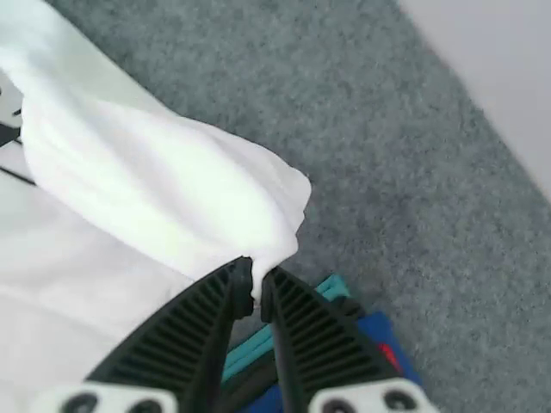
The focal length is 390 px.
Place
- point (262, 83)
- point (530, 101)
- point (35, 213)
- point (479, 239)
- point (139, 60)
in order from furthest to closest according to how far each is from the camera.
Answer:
point (479, 239) > point (530, 101) > point (262, 83) > point (139, 60) > point (35, 213)

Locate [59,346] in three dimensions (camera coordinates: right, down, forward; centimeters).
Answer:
(-13.8, 8.6, 24.0)

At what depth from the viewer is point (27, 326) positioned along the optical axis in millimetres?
234

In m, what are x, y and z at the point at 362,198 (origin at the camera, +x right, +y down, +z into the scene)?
(0.069, -0.008, 0.341)

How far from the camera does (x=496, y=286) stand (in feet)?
1.327

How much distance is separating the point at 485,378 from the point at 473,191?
19.5cm

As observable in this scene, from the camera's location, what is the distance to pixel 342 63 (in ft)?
1.085

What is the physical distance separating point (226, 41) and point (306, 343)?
260 mm

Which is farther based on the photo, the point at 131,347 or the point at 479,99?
the point at 479,99

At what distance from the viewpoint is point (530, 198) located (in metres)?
0.419

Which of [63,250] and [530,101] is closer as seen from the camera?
[63,250]

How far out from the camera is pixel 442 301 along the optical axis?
379mm

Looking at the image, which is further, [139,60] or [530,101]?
[530,101]

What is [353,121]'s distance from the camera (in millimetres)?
336

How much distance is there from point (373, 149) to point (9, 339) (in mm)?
298

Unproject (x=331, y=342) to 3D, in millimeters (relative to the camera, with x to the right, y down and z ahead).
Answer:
(12, 32, 93)

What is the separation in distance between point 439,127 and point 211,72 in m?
0.219

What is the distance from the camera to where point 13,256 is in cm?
22.9

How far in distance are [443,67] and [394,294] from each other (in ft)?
0.720

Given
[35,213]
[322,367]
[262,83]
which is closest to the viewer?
[322,367]

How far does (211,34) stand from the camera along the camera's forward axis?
0.290 metres

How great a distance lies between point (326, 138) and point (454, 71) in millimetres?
152

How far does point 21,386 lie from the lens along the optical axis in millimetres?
234
